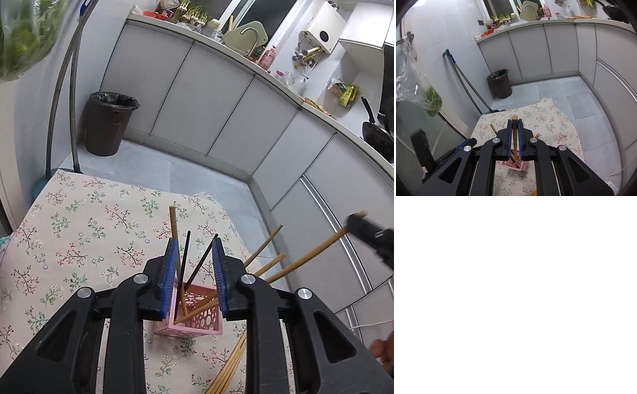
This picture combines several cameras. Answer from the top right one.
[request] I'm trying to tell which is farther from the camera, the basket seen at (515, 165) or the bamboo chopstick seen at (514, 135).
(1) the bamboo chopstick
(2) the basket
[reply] (2) the basket
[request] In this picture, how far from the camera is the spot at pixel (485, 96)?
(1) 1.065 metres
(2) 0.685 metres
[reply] (1) 1.065 metres
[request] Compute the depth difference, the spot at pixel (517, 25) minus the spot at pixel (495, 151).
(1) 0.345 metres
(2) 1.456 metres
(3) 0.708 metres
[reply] (3) 0.708 metres
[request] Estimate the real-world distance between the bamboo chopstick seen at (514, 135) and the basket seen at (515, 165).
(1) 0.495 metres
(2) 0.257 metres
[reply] (2) 0.257 metres
